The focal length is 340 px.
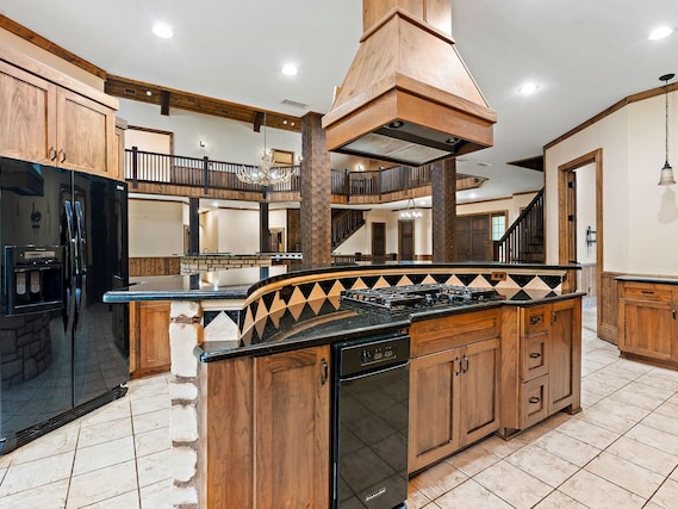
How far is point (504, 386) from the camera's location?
2.14 m

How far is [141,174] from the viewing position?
9612 millimetres

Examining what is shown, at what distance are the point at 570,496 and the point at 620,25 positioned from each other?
3.33m

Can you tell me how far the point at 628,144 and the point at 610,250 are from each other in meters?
1.28

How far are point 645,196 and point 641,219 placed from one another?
10.7 inches

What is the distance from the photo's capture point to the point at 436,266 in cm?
282

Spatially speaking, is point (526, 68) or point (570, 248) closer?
point (526, 68)

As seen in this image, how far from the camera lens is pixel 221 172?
10.7 m

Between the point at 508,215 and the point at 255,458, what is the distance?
10985 millimetres

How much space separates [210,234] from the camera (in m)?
13.9

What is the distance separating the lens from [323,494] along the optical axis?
1419mm

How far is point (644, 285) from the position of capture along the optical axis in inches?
137

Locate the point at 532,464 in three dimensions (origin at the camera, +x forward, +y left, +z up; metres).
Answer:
(1.95, -1.11, -1.21)

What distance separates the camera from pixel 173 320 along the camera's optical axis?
1.30m

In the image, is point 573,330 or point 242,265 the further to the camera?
point 242,265

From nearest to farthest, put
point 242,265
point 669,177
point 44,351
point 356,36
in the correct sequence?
point 44,351
point 356,36
point 669,177
point 242,265

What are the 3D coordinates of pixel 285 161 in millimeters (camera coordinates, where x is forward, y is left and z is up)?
(13194, 2016, 3537)

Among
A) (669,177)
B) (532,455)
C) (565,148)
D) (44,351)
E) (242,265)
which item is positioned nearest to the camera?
(532,455)

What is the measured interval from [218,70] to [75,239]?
2.07 m

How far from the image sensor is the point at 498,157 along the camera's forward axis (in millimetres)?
6430

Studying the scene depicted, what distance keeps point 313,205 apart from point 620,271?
3.84 metres

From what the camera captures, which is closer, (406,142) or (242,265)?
(406,142)

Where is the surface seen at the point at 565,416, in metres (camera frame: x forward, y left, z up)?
(2.49, -1.67, -1.19)
